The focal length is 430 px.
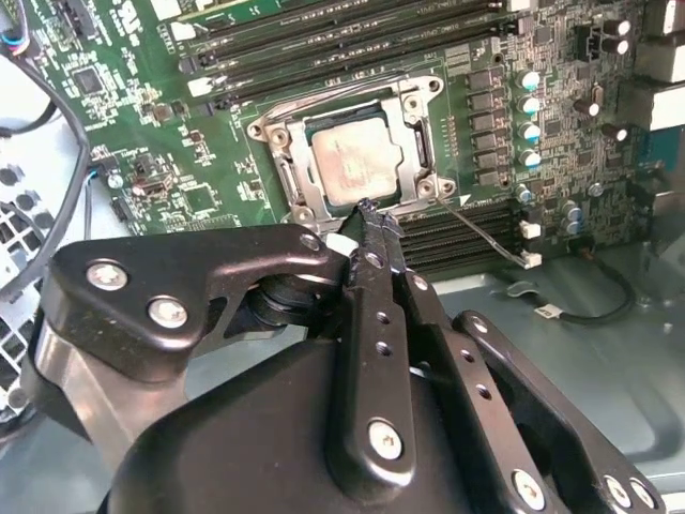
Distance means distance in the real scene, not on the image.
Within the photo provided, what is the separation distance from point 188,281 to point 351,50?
0.164 meters

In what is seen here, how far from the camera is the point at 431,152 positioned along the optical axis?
0.723ft

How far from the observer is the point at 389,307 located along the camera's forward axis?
0.097 m

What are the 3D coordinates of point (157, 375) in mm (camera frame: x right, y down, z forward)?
(-29, 19, 67)

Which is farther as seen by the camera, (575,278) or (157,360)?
(575,278)

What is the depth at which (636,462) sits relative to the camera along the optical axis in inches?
6.22

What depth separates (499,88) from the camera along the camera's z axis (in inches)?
8.29

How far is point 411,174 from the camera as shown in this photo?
0.227 m

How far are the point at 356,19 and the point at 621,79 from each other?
0.439ft

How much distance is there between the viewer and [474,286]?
10.51 inches

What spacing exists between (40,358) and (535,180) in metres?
0.236

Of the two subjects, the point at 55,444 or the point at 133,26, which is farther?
the point at 55,444

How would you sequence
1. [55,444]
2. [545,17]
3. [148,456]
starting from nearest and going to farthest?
[148,456] → [545,17] → [55,444]

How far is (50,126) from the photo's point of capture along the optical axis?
0.769 feet

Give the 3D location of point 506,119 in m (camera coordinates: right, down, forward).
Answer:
(0.086, -0.070, 0.219)

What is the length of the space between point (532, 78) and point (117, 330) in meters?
0.209

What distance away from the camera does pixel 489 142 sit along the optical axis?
0.219 metres

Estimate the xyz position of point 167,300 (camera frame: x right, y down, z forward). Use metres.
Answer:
(-0.029, 0.008, 0.072)

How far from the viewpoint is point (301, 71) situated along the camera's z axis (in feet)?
0.678

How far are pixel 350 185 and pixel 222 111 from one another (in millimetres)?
77

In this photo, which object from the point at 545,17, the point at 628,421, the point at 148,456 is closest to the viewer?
the point at 148,456

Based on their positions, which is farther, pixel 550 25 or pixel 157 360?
pixel 550 25

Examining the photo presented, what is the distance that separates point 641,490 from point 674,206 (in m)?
0.190
